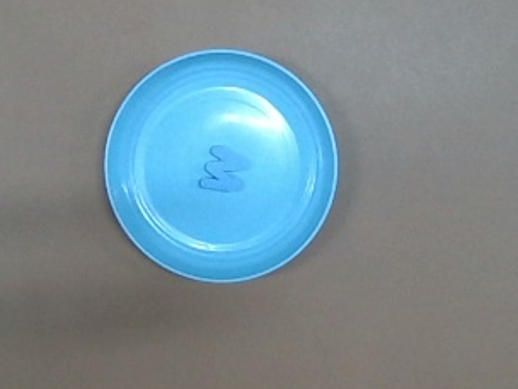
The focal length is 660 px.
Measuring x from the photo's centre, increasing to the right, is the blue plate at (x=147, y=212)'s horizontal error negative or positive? Negative.
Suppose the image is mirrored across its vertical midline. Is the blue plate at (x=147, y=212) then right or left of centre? Right.
